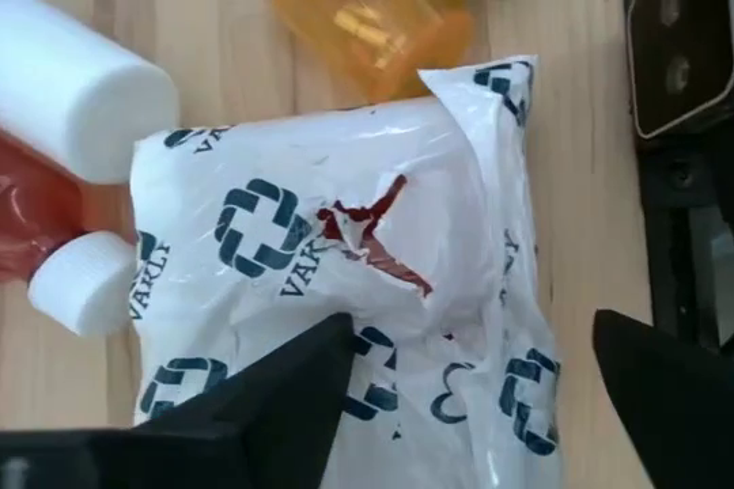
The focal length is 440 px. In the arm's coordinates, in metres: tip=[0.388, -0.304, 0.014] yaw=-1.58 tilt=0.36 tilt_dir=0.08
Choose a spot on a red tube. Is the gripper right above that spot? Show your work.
Red tube: at (22, 204)
Going straight down, the gripper lands at: (468, 325)
Error right in the picture ~ -0.123 m
Error up in the picture ~ 0.032 m
Picture right, in the arm's axes = (cos(yaw), sin(yaw)) = (cos(-1.58), sin(-1.58)) = (-0.009, -1.000)
Picture up, in the arm's axes = (-sin(yaw), cos(yaw)) = (1.000, -0.009)
Move = error right * picture right + error up * picture up = -0.123 * (-0.009, -1.000) + 0.032 * (1.000, -0.009) = (0.033, 0.123) m
New position = tip + move = (0.388, -0.304) + (0.033, 0.123) = (0.421, -0.181) m
Length of the move = sqrt(0.033**2 + 0.123**2) = 0.127 m
Lined up (within 0.02 m)? 0.127 >= 0.02, so no
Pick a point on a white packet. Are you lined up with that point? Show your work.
White packet: at (383, 258)
Going straight down, the gripper lands at: (468, 325)
Error right in the picture ~ -0.018 m
Error up in the picture ~ 0.017 m
Picture right, in the arm's axes = (cos(yaw), sin(yaw)) = (cos(-1.58), sin(-1.58)) = (-0.009, -1.000)
Picture up, in the arm's axes = (-sin(yaw), cos(yaw)) = (1.000, -0.009)
Move = error right * picture right + error up * picture up = -0.018 * (-0.009, -1.000) + 0.017 * (1.000, -0.009) = (0.017, 0.018) m
New position = tip + move = (0.388, -0.304) + (0.017, 0.018) = (0.405, -0.286) m
Length of the move = sqrt(0.017**2 + 0.018**2) = 0.025 m
Lined up (within 0.02 m)? 0.025 >= 0.02, so no
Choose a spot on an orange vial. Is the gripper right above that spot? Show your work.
Orange vial: at (377, 33)
Going straight down, the gripper lands at: (468, 325)
Error right in the picture ~ -0.023 m
Error up in the picture ~ 0.073 m
Picture right, in the arm's axes = (cos(yaw), sin(yaw)) = (cos(-1.58), sin(-1.58)) = (-0.009, -1.000)
Picture up, in the arm's axes = (-sin(yaw), cos(yaw)) = (1.000, -0.009)
Move = error right * picture right + error up * picture up = -0.023 * (-0.009, -1.000) + 0.073 * (1.000, -0.009) = (0.073, 0.022) m
New position = tip + move = (0.388, -0.304) + (0.073, 0.022) = (0.461, -0.282) m
Length of the move = sqrt(0.073**2 + 0.022**2) = 0.076 m
Lined up (within 0.02 m)? 0.076 >= 0.02, so no
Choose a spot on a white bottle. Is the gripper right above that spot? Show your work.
White bottle: at (71, 75)
Going straight down, the gripper lands at: (468, 325)
Error right in the picture ~ -0.096 m
Error up in the picture ~ 0.061 m
Picture right, in the arm's axes = (cos(yaw), sin(yaw)) = (cos(-1.58), sin(-1.58)) = (-0.009, -1.000)
Picture up, in the arm's axes = (-sin(yaw), cos(yaw)) = (1.000, -0.009)
Move = error right * picture right + error up * picture up = -0.096 * (-0.009, -1.000) + 0.061 * (1.000, -0.009) = (0.062, 0.095) m
New position = tip + move = (0.388, -0.304) + (0.062, 0.095) = (0.450, -0.209) m
Length of the move = sqrt(0.062**2 + 0.095**2) = 0.113 m
Lined up (within 0.02 m)? 0.113 >= 0.02, so no
